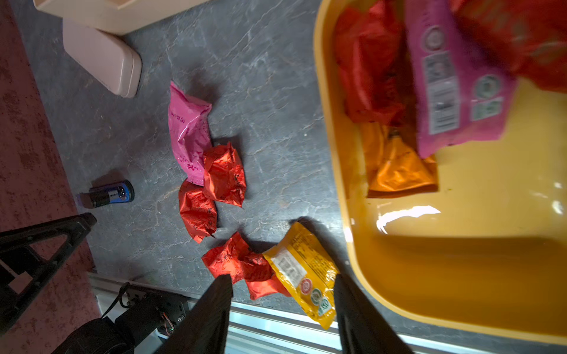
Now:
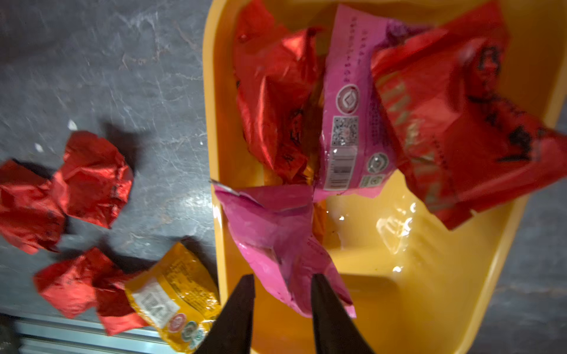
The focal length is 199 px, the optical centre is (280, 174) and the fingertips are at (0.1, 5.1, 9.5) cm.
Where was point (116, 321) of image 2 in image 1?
[259, 286]
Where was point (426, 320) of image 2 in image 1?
out of view
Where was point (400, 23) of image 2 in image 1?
out of view
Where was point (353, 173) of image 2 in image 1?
[460, 105]
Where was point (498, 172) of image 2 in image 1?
out of view
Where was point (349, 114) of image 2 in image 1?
[438, 51]
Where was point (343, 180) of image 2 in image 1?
[450, 116]
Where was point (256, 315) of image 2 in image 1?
[382, 269]
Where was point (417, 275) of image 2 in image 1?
out of view
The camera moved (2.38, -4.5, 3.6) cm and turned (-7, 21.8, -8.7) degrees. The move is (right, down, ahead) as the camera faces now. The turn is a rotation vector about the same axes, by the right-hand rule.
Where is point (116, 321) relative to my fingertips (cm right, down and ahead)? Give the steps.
Match in image 1: (259, 286)
Lens distortion: small
Without the rotation = (259, 286) rotated by (7, -21.8, 8.7) degrees = (162, 258)
Parallax in y = 258 - 321 = -63 px
Pixels from centre = 258 - 174 = 84 px
Depth = (focal length · move down - pixels from centre · move ahead) / parallax = (199 · (-4.5) - 84 · 3.6) / (-63) = (-895.5 - 302.4) / (-63) = -1197.9 / (-63) = 19.0 cm
Right of the camera ≈ -15.6 cm
Down from the camera ≈ 13.1 cm
Offset = (right, down, depth) - fingertips = (-15.6, 13.1, 19.0) - (0.1, 5.1, 9.5) = (-15.7, 8.0, 9.5) cm
Would the fingertips close on that exact spot? no
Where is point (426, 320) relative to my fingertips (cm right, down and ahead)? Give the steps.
Match in image 1: out of view, so can't triangulate
Estimated depth ≈ 15.2 cm
Right of the camera ≈ 11.2 cm
Down from the camera ≈ 10.4 cm
Offset = (right, down, depth) - fingertips = (11.2, 10.4, 15.2) - (0.1, 5.1, 9.5) = (11.1, 5.3, 5.7) cm
Would the fingertips close on that exact spot? no
